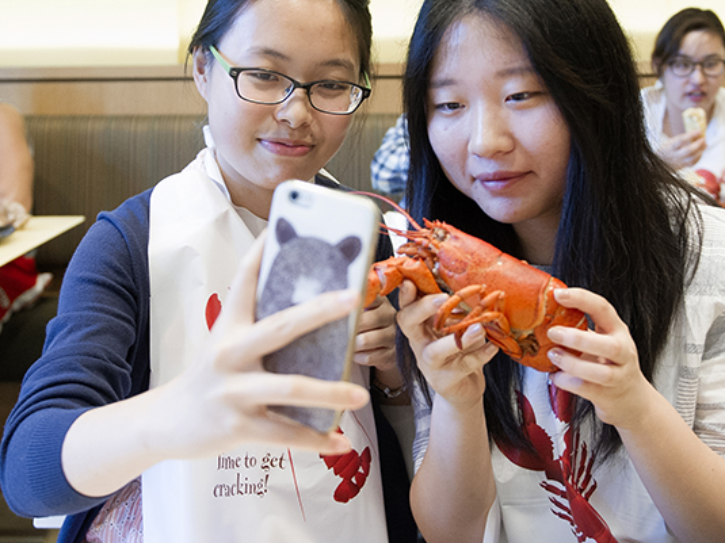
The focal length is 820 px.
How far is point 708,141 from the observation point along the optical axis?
3800 mm

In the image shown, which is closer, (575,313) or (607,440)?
(575,313)

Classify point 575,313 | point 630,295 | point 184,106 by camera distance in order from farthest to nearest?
point 184,106
point 630,295
point 575,313

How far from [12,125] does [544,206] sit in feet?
11.9

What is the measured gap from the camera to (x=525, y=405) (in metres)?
1.30

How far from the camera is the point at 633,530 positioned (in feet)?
4.01

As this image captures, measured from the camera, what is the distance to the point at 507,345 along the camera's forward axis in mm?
1023

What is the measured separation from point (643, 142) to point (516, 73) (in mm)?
245

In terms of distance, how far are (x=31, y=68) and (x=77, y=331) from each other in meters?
4.04

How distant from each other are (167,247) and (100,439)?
0.51 meters

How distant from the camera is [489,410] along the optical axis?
131 cm

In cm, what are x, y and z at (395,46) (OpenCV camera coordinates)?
(20, -137, 495)

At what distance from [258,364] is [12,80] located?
462 centimetres

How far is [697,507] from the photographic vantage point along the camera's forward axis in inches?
43.1

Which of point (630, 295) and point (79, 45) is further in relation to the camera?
point (79, 45)

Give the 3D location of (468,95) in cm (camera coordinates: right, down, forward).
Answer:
(15, -25, 114)

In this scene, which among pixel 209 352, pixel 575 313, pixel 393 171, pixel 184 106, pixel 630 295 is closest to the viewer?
pixel 209 352

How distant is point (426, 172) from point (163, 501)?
2.15ft

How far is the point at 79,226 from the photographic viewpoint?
4.40 metres

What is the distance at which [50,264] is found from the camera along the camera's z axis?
453 centimetres

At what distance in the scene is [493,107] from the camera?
113 centimetres

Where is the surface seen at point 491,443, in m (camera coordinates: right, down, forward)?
(0.21, 0.28, 1.33)

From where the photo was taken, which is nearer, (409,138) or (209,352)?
(209,352)
